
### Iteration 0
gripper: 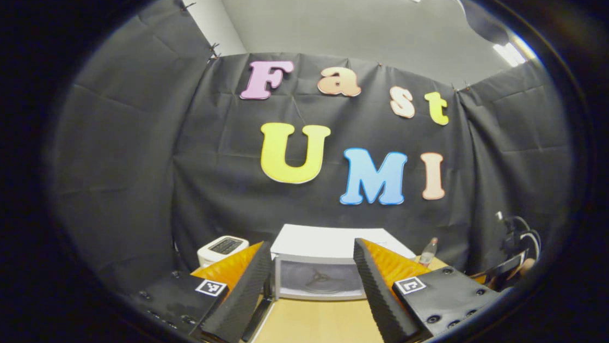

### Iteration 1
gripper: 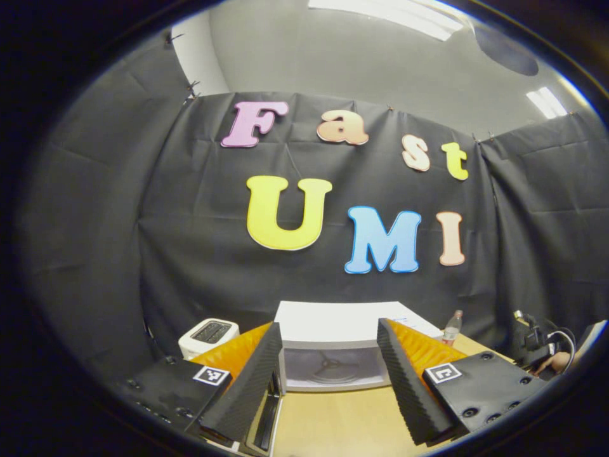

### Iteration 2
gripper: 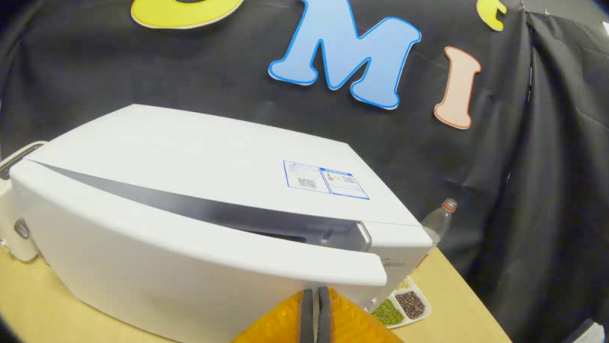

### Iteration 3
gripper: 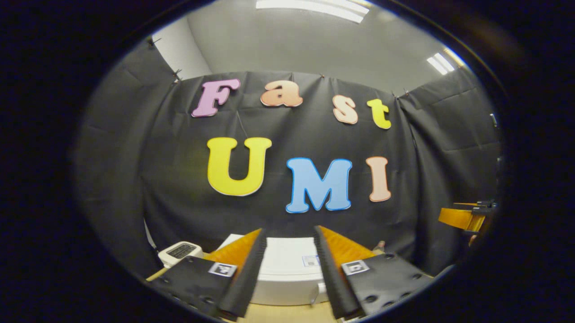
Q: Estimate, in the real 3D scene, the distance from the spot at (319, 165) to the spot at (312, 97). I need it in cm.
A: 50.3 cm
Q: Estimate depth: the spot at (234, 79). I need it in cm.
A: 79.5 cm
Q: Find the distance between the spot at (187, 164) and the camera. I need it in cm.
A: 66.2 cm
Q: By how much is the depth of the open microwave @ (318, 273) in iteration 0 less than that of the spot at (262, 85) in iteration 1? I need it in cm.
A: 122.7 cm
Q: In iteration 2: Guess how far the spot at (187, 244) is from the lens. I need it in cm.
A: 12.1 cm
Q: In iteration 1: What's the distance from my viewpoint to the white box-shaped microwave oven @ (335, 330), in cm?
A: 44.6 cm
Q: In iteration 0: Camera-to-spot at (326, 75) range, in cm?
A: 90.6 cm
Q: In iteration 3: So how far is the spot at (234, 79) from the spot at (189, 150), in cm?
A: 63.3 cm
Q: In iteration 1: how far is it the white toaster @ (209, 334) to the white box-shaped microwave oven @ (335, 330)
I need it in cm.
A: 38.9 cm
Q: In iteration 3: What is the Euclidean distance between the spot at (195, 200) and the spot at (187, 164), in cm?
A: 22.9 cm
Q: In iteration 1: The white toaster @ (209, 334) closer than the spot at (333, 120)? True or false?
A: true
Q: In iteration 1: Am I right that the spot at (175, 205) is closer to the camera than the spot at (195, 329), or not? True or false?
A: false
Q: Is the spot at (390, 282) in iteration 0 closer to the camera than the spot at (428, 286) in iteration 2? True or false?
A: true
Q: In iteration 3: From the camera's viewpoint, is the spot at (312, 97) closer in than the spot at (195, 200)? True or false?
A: false
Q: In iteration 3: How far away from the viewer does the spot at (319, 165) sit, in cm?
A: 77.2 cm
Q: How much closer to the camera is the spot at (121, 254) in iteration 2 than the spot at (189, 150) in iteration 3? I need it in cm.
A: 56.2 cm
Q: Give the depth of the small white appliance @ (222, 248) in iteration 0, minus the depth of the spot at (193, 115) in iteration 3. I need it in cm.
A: -16.4 cm
